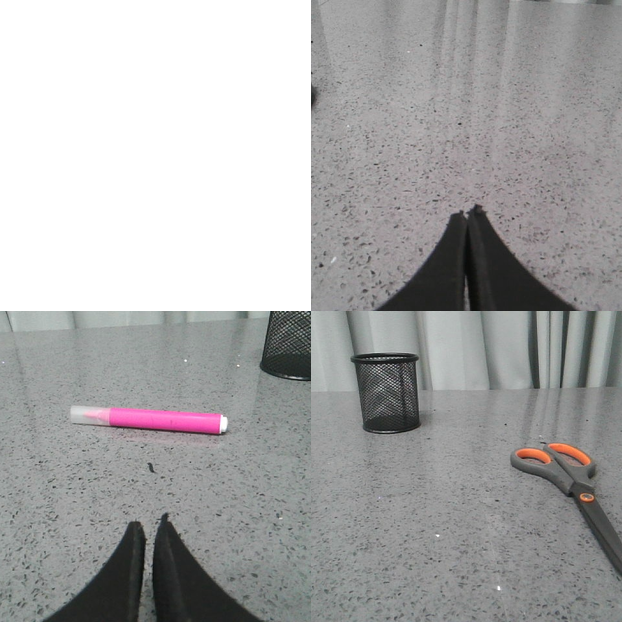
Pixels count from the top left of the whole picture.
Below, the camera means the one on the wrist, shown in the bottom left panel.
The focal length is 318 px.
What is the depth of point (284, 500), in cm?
19.5
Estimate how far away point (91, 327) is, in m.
0.582
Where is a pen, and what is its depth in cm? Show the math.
Pixel: (156, 419)
Edges: (70, 415), (227, 424)
Size in pixels = sqrt((227 - 70)^2 + (424 - 415)^2) = 157 px
True size ≈ 13.5 cm
Distance from the camera = focal length * true size / size in pixels = 318 * 13.5 / 157 = 27.3 cm
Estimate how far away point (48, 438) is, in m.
0.265
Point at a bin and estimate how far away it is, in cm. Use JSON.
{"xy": [305, 343], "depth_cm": 33.6}
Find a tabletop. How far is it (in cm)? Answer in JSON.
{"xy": [39, 505], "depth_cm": 19.9}
